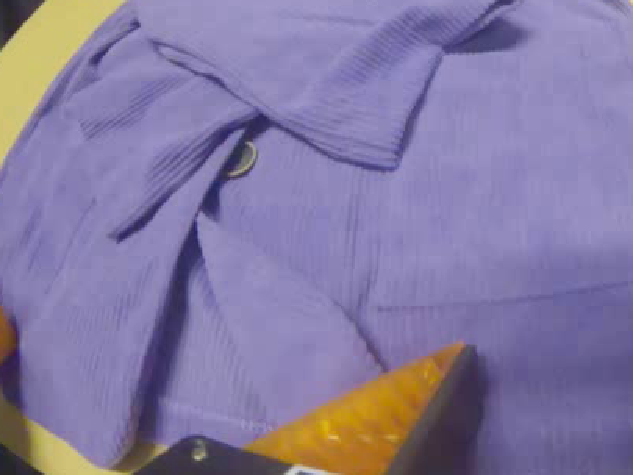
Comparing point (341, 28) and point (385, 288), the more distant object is point (341, 28).
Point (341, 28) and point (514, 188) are 5 in apart.
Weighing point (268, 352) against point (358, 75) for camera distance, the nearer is point (268, 352).
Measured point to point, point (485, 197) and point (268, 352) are 4 in apart.
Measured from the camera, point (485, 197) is 7 in away.
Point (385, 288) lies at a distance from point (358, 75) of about 4 in.
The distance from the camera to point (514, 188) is 7 in.
